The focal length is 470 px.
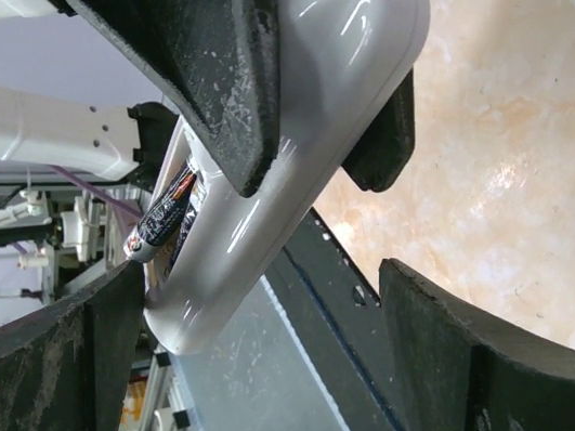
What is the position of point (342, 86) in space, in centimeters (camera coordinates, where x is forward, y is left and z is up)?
(7.5, -0.9, 2.1)

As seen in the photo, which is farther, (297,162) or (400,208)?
(400,208)

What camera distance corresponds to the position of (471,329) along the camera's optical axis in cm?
9.0

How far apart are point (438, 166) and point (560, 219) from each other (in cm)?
8.9

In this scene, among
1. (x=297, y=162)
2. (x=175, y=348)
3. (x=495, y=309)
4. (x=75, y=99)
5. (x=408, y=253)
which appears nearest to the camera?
(x=297, y=162)

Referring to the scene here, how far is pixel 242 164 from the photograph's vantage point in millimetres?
77

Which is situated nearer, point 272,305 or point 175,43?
point 175,43

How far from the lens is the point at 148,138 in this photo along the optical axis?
0.48 meters

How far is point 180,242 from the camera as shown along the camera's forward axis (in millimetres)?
124

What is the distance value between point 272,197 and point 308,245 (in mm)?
373

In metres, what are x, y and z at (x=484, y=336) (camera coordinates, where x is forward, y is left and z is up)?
(0.087, -0.036, -0.022)

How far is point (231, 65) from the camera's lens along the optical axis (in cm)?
7.7

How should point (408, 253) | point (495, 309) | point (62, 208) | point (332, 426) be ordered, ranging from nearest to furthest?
point (495, 309)
point (408, 253)
point (332, 426)
point (62, 208)

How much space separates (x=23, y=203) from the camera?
1330 millimetres

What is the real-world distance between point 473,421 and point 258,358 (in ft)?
1.65

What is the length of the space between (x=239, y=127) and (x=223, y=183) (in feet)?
0.09

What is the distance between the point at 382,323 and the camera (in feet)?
1.26

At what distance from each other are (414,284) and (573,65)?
199 mm

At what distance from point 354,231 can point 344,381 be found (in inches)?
5.29

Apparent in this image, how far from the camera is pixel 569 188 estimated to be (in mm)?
253

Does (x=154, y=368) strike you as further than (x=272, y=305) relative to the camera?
Yes

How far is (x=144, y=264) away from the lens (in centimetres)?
14.0

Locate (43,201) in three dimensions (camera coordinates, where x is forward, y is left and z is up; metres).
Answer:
(1.363, 0.723, 0.040)
